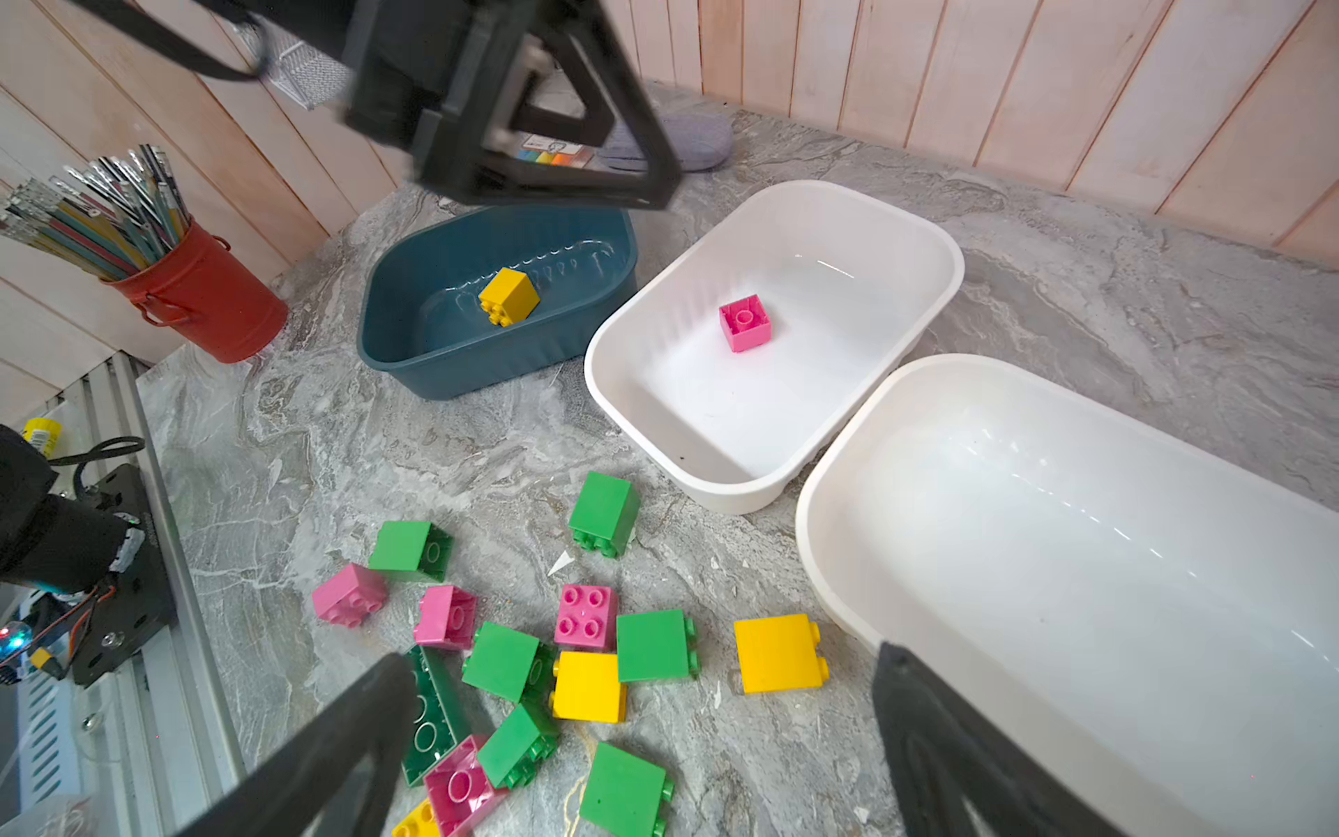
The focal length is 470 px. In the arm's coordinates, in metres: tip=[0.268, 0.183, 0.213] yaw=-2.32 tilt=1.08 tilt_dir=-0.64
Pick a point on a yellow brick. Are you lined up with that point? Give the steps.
Yellow brick: at (778, 654)
Going straight down, the gripper lands at: (710, 723)
Error right in the picture ≈ 0.040 m
Error up in the picture ≈ 0.026 m
Picture right, in the arm's axes = (cos(yaw), sin(yaw)) = (cos(-2.32), sin(-2.32)) = (-0.681, -0.732)
Picture up, in the arm's axes = (-sin(yaw), cos(yaw)) = (0.732, -0.681)
Move = error right × picture right + error up × picture up = 0.040 × (-0.681, -0.732) + 0.026 × (0.732, -0.681) = (-0.008, -0.047) m
New position = tip + move = (0.268, 0.183) + (-0.008, -0.047) = (0.260, 0.136) m
Length of the move = √((-0.008)² + (-0.047)²) = 0.048 m
Lined up (within 0.02 m)? 0.048 ≥ 0.02, so no
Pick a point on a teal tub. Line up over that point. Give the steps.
Teal tub: at (434, 354)
Going straight down, the gripper lands at: (710, 723)
Error right in the picture ≈ -0.182 m
Error up in the picture ≈ 0.225 m
Picture right, in the arm's axes = (cos(yaw), sin(yaw)) = (cos(-2.32), sin(-2.32)) = (-0.681, -0.732)
Picture up, in the arm's axes = (-sin(yaw), cos(yaw)) = (0.732, -0.681)
Move = error right × picture right + error up × picture up = -0.182 × (-0.681, -0.732) + 0.225 × (0.732, -0.681) = (0.289, -0.020) m
New position = tip + move = (0.268, 0.183) + (0.289, -0.020) = (0.557, 0.163) m
Length of the move = √(0.289² + (-0.020)²) = 0.290 m
Lined up before the move (within 0.02 m)? 0.290 ≥ 0.02, so no
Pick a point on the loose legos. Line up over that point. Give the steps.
Loose legos: at (656, 646)
Going straight down, the gripper lands at: (710, 723)
Error right in the picture ≈ -0.024 m
Error up in the picture ≈ 0.033 m
Picture right, in the arm's axes = (cos(yaw), sin(yaw)) = (cos(-2.32), sin(-2.32)) = (-0.681, -0.732)
Picture up, in the arm's axes = (-sin(yaw), cos(yaw)) = (0.732, -0.681)
Move = error right × picture right + error up × picture up = -0.024 × (-0.681, -0.732) + 0.033 × (0.732, -0.681) = (0.041, -0.005) m
New position = tip + move = (0.268, 0.183) + (0.041, -0.005) = (0.309, 0.178) m
Length of the move = √(0.041² + (-0.005)²) = 0.041 m
Lined up before the move (within 0.02 m)? 0.041 ≥ 0.02, so no
